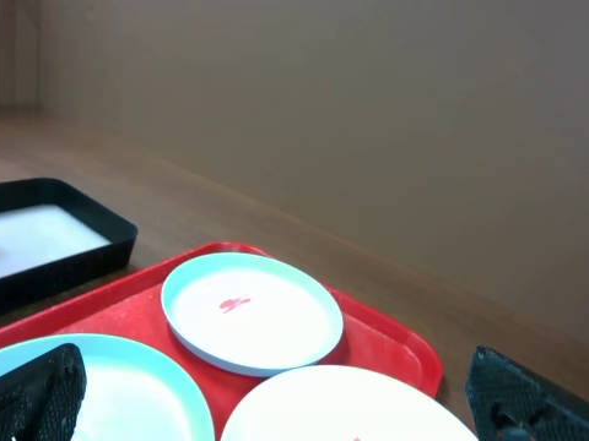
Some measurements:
**What depth would a depth sensor at the camera report for the point at column 297, row 391 in centimeters? A rough figure will do.**
32cm

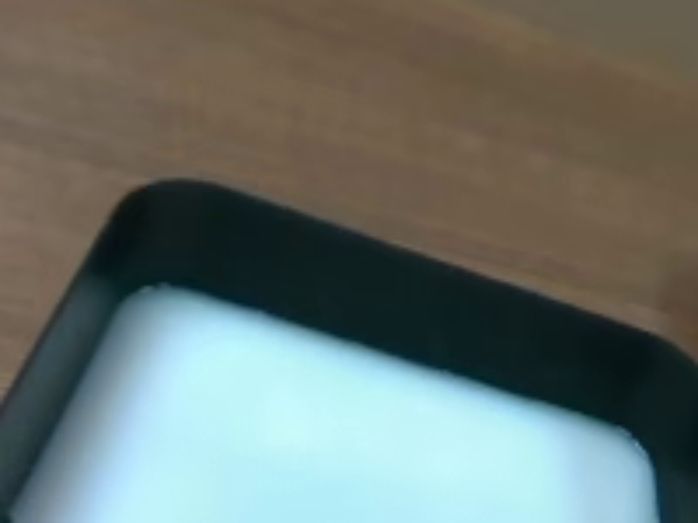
**What depth would a depth sensor at the camera report for the point at column 598, row 8 in centimeters? A rough figure will do.**
60cm

